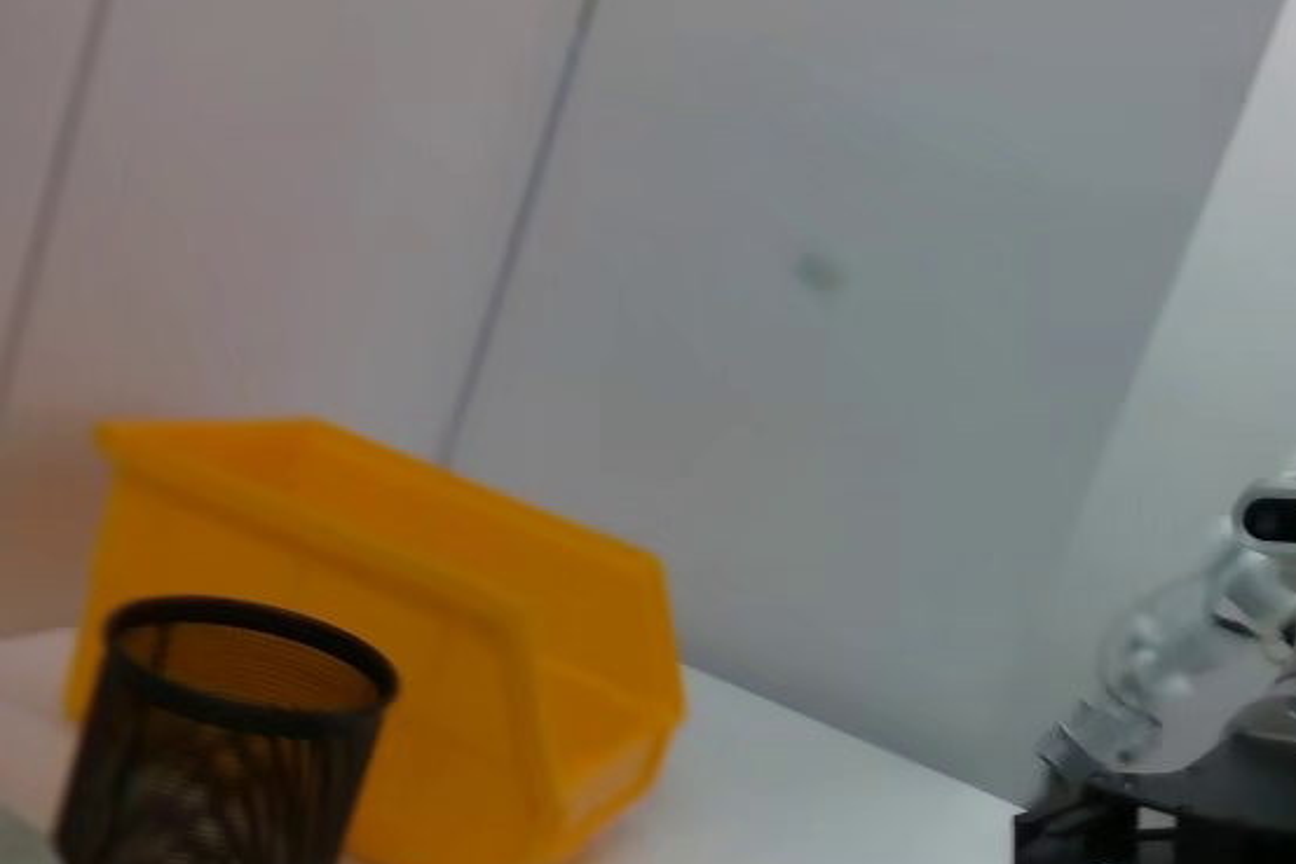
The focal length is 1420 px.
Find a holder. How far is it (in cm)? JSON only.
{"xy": [209, 855], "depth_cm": 38.6}
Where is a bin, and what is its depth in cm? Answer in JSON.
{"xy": [399, 631], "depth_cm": 50.3}
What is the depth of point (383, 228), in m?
0.764
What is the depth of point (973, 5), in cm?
84.6
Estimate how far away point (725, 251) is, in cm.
89.3
